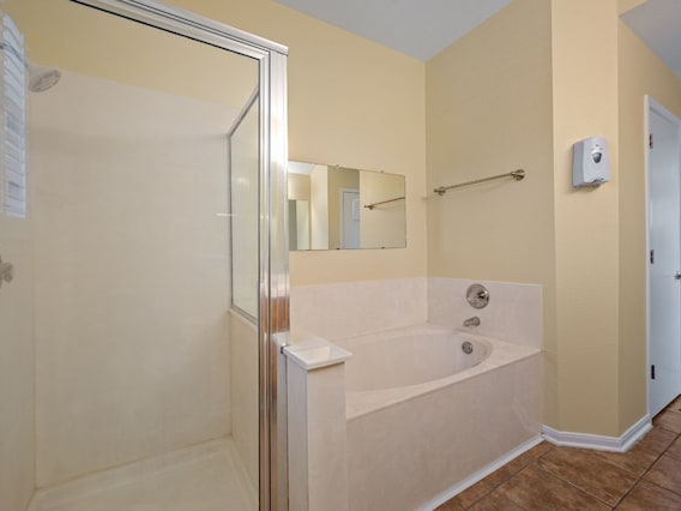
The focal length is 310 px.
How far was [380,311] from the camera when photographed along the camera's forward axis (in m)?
2.31

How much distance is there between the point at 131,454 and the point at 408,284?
1976 mm

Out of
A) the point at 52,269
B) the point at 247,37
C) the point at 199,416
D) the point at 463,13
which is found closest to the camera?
the point at 247,37

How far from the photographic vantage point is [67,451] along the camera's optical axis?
4.55 feet

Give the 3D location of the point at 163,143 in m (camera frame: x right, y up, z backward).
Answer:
(-0.94, 0.59, -1.62)

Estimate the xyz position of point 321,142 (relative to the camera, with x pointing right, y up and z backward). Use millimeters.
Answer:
(-127, 744, -2057)

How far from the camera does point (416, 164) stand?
2527 mm

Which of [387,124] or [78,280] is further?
[387,124]

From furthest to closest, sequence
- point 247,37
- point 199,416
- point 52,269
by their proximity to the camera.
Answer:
point 199,416 → point 52,269 → point 247,37

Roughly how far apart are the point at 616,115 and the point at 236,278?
215 cm

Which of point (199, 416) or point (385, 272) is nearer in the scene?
point (199, 416)

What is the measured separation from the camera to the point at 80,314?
143 centimetres

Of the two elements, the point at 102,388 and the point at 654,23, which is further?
the point at 654,23

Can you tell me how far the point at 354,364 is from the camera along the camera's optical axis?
6.48ft

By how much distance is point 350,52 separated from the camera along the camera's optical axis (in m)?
2.18

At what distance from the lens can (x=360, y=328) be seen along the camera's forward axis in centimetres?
221

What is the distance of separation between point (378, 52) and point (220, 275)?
1.94 meters

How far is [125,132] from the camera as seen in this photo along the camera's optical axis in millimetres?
1517

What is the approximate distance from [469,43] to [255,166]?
6.34 ft

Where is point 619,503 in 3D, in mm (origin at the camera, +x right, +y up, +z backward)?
(1172, -1045, -1379)

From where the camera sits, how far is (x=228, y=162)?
1.66 metres

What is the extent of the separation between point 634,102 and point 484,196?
89 cm

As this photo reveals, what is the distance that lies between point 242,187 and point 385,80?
1.53 meters
